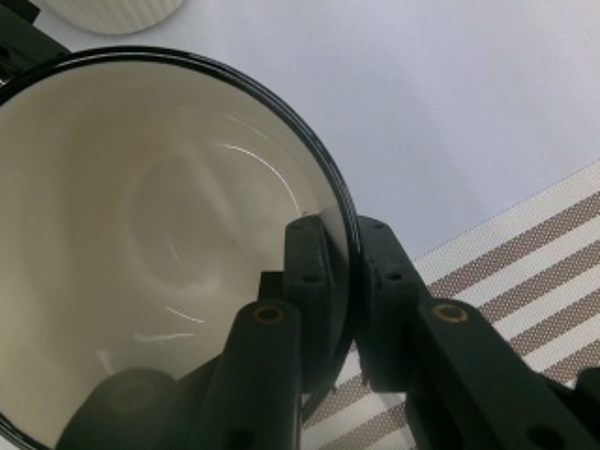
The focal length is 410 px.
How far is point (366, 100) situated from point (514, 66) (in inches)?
3.39

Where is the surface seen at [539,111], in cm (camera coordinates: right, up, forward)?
(13.2, 6.3, 22.4)

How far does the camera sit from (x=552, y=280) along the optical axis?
217mm

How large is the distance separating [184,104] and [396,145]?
0.149m

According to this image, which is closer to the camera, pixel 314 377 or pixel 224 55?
pixel 314 377

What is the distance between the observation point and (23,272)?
0.085 metres

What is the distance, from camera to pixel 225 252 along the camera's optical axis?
6.64 inches

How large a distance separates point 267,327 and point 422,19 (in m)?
0.217

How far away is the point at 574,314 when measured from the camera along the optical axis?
21.7 centimetres

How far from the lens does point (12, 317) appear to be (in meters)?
0.080

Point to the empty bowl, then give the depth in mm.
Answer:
[135, 233], 144 mm

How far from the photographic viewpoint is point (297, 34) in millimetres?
220

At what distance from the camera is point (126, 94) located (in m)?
0.081

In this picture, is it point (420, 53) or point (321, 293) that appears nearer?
point (321, 293)

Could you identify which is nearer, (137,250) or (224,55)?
(137,250)

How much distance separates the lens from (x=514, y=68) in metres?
0.225

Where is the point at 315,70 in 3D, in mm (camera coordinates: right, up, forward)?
(8, 83, 219)

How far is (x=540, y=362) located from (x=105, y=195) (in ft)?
0.728
